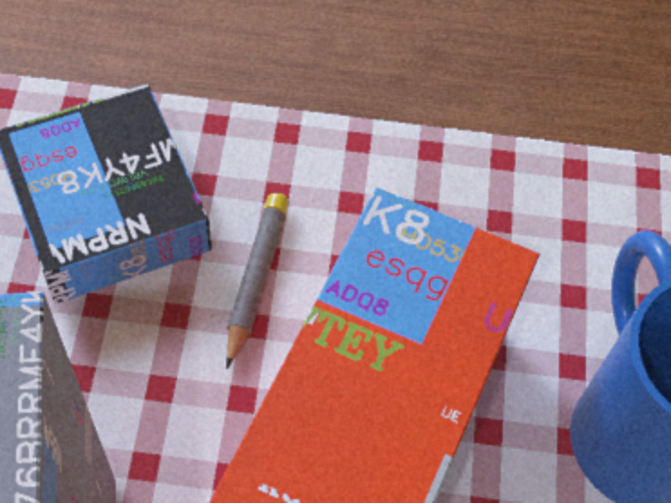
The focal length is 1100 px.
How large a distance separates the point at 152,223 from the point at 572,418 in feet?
0.65

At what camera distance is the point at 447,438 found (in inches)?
15.25

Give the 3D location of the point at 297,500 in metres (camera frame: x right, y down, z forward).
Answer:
(-0.013, 0.085, 0.373)

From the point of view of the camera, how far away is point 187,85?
1532 mm

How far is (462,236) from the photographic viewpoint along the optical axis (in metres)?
0.43

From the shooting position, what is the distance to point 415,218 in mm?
433

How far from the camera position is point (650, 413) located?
390mm

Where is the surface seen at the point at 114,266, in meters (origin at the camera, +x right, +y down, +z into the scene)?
(-0.097, 0.007, 0.482)

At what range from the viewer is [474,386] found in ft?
1.31

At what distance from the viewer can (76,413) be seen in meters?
0.35

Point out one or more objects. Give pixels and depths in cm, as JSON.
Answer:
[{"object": "pen", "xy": [255, 274], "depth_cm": 48.9}]

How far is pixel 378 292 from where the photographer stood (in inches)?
16.36
